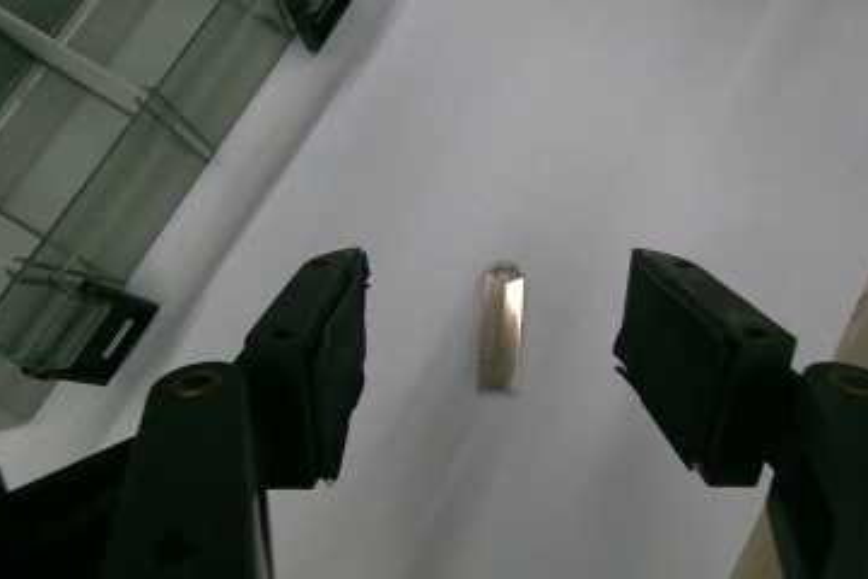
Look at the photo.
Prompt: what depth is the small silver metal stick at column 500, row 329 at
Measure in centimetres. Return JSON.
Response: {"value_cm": 15.8}

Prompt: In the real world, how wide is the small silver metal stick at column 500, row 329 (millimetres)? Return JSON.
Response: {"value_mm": 13}

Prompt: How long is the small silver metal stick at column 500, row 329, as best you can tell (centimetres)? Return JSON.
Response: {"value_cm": 3.8}

